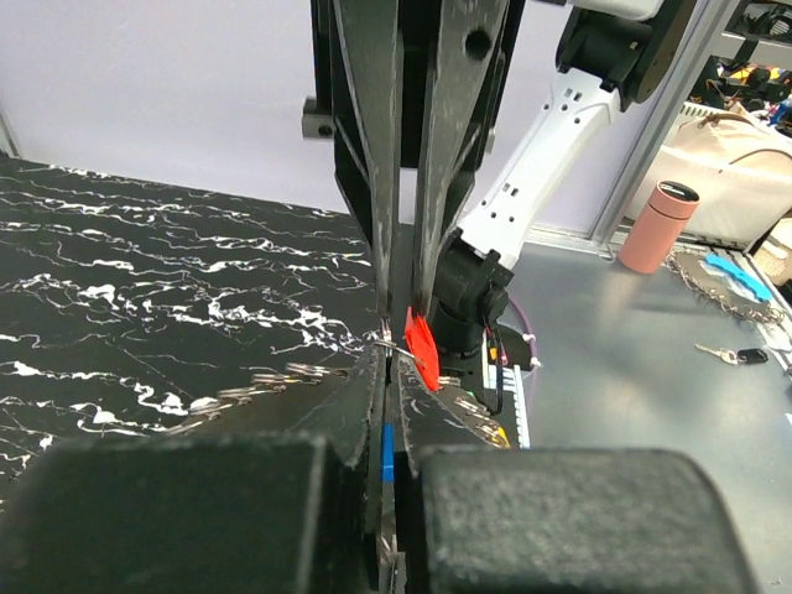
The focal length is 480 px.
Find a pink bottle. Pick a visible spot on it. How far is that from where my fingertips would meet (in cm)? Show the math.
Where the fingertips would meet: pixel (391, 364), depth ≈ 14.9 cm
Pink bottle: pixel (670, 209), depth ≈ 69.1 cm
Ahead = object depth − fingertip depth = 69.1 − 14.9 = 54.2 cm
Right of the fingertips ≈ 39.5 cm
Down from the fingertips ≈ -15.2 cm
Total distance = √(ahead² + right² + down²) = √(54.2² + 39.5² + (-15.2)²) = 68.8 cm
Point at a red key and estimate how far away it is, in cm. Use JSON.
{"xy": [418, 337], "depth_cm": 14.6}
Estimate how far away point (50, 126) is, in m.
0.78
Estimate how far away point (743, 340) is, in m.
0.68
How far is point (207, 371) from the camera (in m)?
0.52
